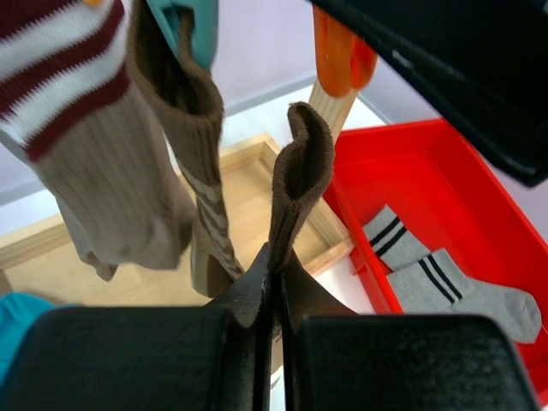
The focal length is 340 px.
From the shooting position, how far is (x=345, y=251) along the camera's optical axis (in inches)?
18.40

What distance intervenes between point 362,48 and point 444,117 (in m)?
0.042

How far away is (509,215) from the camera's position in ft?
1.740

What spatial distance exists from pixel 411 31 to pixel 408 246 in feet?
1.661

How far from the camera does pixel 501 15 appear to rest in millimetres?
62

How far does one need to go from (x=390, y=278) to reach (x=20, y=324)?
47.1cm

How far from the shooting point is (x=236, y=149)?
0.530m

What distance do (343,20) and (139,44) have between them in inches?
2.30

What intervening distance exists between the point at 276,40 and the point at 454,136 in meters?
0.367

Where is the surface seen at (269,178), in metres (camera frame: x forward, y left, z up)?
(0.566, 0.017, 0.047)

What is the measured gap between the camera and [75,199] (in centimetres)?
15.8

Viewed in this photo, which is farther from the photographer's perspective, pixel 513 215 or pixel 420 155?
pixel 420 155

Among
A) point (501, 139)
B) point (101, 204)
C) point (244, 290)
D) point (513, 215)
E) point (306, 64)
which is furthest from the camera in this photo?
point (306, 64)

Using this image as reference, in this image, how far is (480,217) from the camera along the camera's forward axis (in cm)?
57.6

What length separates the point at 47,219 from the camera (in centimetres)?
41.9

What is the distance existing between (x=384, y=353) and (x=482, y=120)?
58mm

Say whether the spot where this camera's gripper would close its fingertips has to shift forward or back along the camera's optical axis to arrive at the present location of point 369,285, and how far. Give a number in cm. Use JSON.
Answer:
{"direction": "forward", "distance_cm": 32.1}

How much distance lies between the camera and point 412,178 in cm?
62.2

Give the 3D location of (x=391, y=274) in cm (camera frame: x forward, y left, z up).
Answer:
(49.8, -16.7, -10.1)

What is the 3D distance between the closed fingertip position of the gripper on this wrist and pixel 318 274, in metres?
0.334

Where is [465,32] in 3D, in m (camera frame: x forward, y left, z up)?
(0.067, -0.037, 0.035)

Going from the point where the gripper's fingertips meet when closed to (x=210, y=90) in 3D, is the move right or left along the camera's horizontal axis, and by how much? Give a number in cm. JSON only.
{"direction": "left", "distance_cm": 1.9}

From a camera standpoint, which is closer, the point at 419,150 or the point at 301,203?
the point at 301,203

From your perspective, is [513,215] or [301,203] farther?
[513,215]

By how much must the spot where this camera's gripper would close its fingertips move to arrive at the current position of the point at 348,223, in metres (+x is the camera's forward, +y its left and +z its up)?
(0.319, -0.098, -0.005)

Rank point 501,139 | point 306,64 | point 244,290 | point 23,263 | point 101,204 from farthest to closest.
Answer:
point 306,64 > point 23,263 > point 101,204 > point 244,290 > point 501,139

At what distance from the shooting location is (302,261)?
0.495m
